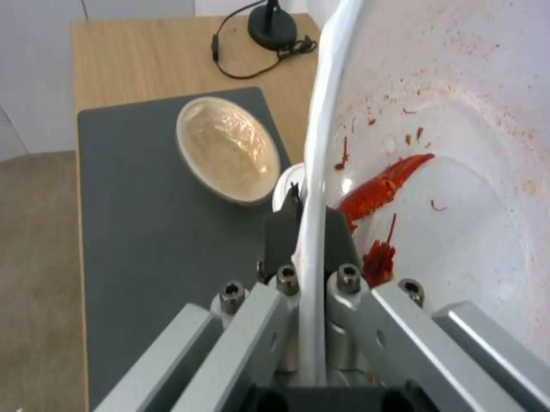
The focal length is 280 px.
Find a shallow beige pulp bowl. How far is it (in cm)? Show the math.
Location: (228, 149)
Edges: (200, 180), (255, 118)
Size in pixels = sqrt((255 - 200)**2 + (180 - 118)**2) = 83 px
Real size ~ 15.0 cm
Distance from the camera = focal length * real size / size in pixels = 280 * 15.0 / 83 = 50.6 cm
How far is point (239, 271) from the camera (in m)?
0.476
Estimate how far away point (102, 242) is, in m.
0.452
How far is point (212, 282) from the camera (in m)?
0.458
